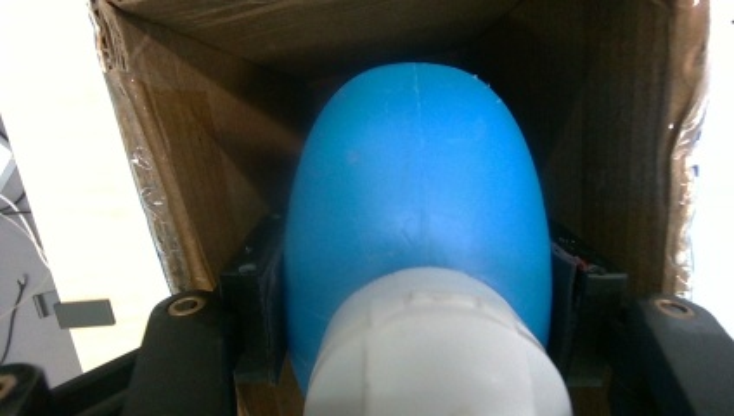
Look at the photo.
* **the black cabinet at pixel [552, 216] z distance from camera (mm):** not in frame
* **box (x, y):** [199, 174]
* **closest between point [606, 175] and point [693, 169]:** point [693, 169]
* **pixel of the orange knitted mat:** can't see any orange knitted mat
